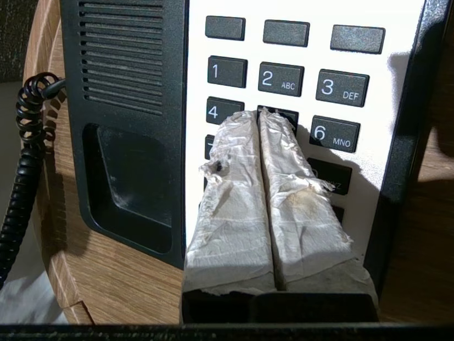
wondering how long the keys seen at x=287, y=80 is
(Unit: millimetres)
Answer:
15 millimetres.
